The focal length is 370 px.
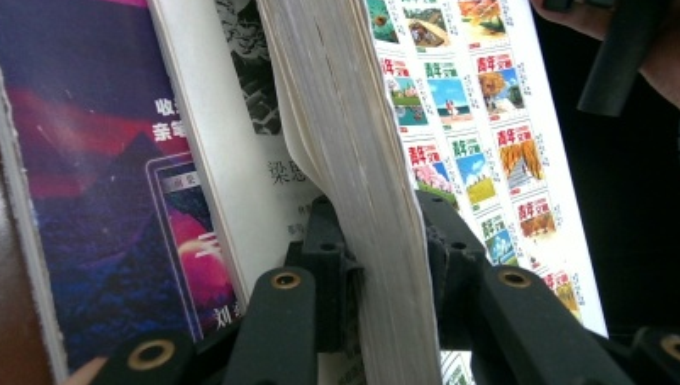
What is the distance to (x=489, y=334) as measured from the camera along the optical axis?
6.8cm

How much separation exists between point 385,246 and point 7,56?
90mm

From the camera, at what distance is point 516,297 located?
0.06 m

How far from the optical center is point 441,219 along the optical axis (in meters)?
0.09

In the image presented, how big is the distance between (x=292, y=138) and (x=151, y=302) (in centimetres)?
5.0

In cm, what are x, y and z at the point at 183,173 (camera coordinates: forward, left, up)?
(8.2, 3.5, 0.4)

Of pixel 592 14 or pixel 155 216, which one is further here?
pixel 592 14

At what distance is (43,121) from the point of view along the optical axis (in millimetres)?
80

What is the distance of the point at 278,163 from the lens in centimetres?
9.4

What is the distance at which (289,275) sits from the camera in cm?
7.1

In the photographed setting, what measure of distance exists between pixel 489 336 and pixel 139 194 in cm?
8.4

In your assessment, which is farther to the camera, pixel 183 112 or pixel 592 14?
pixel 592 14

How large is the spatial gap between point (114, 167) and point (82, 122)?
0.01 m

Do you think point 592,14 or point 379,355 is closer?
point 379,355

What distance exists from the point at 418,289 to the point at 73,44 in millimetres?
97

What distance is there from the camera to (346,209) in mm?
85

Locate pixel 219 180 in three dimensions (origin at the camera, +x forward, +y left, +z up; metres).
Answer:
(0.083, 0.027, 0.003)

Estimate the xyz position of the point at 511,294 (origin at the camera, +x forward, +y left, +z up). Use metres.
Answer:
(0.064, -0.031, -0.018)

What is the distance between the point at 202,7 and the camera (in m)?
0.09

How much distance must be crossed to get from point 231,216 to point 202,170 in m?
0.01

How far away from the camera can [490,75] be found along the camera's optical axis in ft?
0.62
